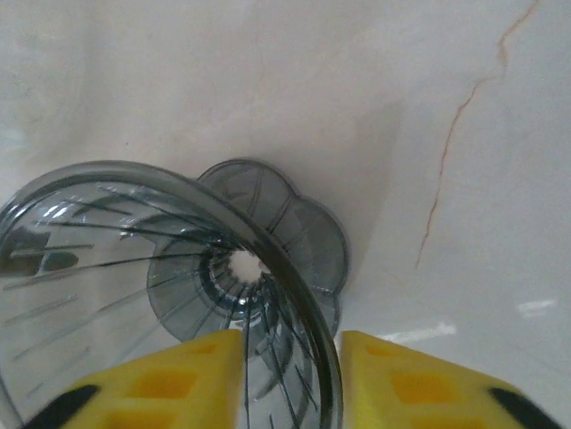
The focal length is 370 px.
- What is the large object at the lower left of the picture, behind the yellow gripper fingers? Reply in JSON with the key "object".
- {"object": "coffee dripper"}
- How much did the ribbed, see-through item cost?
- I can't tell its price from the photo.
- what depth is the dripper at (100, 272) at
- Close to 5.1 inches.
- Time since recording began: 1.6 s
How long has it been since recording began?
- It has been 1.6 seconds since recording began.
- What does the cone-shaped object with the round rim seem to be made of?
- Clear grey plastic or glass
